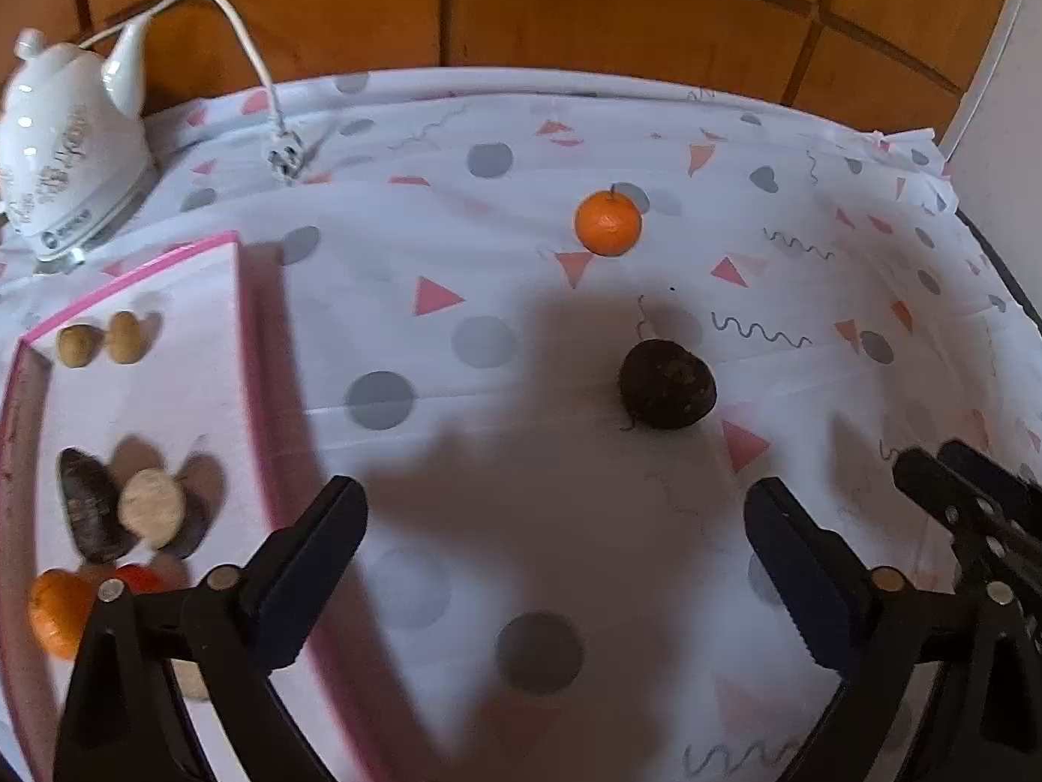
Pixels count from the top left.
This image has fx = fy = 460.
distance camera to the dark brown wrinkled fruit @ [665, 388]: 8in.
